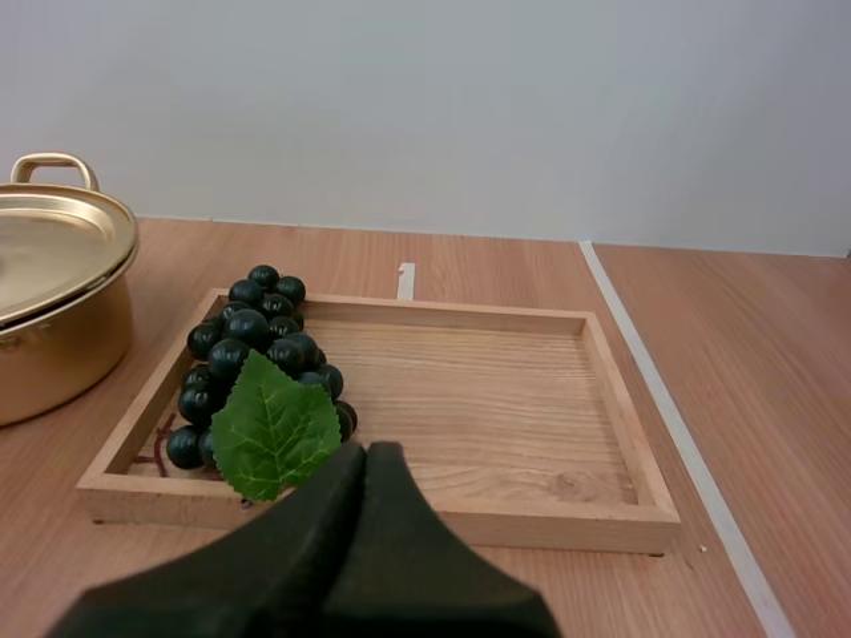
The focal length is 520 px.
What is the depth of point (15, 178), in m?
0.341
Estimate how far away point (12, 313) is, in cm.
23.2
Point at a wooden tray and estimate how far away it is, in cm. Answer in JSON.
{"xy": [507, 404], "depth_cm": 29.7}
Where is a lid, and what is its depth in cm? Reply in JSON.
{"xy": [67, 235], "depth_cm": 29.9}
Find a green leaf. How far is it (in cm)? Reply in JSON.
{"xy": [275, 431], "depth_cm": 22.0}
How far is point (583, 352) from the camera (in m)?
0.339
